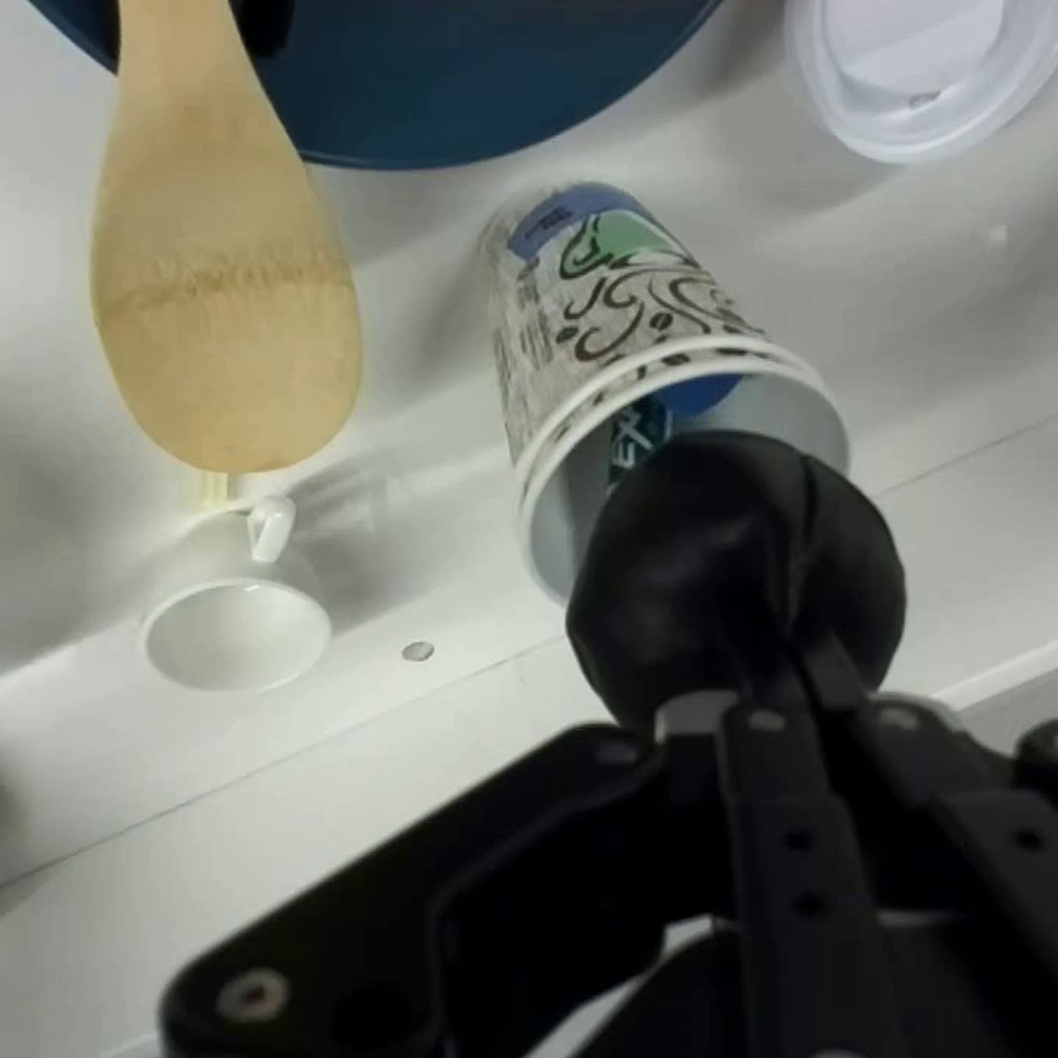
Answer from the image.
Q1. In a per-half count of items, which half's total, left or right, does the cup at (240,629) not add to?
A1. right

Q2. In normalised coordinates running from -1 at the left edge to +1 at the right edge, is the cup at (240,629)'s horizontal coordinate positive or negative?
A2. negative

